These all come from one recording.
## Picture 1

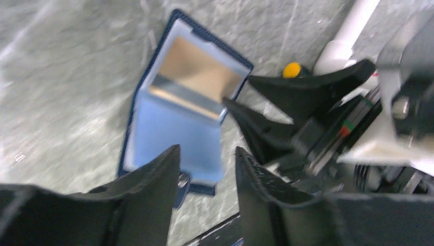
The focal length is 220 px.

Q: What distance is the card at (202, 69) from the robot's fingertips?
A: 9.7 centimeters
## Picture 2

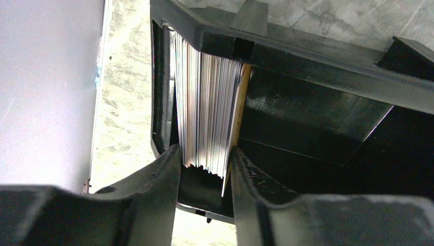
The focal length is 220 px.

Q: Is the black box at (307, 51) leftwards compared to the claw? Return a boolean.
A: False
